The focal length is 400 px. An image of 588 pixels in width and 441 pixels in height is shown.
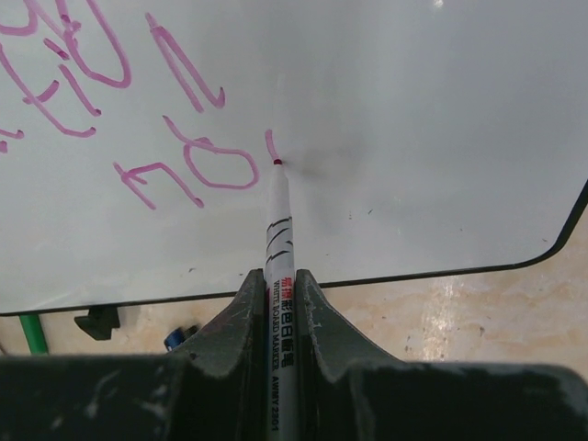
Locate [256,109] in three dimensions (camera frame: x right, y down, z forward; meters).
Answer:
(-0.014, -0.042, 0.152)

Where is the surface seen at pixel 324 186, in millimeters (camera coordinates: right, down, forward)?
(14, -16, 185)

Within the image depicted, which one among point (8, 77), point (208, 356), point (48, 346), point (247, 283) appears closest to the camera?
point (208, 356)

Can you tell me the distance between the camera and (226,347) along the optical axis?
0.076m

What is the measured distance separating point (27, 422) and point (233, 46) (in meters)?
0.125

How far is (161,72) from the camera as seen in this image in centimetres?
14.0

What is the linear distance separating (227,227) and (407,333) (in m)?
0.155

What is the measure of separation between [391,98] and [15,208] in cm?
19.3

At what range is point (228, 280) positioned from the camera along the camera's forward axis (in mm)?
258

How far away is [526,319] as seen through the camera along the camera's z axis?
26.5 cm

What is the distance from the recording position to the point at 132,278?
25.9cm

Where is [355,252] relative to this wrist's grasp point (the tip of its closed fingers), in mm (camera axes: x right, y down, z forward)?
(39, -3, 80)

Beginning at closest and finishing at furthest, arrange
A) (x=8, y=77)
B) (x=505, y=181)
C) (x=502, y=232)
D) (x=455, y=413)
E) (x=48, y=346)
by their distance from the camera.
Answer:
1. (x=455, y=413)
2. (x=8, y=77)
3. (x=505, y=181)
4. (x=502, y=232)
5. (x=48, y=346)

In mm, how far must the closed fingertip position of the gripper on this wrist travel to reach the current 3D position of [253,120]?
62

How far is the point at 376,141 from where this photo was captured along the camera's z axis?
0.533 ft

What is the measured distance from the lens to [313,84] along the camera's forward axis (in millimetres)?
143

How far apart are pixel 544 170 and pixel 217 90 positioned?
0.143 m

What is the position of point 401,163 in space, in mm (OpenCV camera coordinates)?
(46, -25, 172)

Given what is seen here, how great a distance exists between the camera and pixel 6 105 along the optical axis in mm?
153

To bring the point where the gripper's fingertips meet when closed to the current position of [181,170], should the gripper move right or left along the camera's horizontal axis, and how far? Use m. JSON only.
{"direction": "left", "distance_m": 0.047}

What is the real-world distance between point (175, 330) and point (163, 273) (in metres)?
0.075

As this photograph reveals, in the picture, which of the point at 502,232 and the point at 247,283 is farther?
the point at 502,232

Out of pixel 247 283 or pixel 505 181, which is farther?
pixel 505 181

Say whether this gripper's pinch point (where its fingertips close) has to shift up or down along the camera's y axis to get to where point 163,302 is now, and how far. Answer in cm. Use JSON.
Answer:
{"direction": "down", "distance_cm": 3.9}

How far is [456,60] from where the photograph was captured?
0.437 ft

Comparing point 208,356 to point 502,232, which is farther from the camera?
point 502,232

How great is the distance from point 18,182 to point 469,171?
209 mm
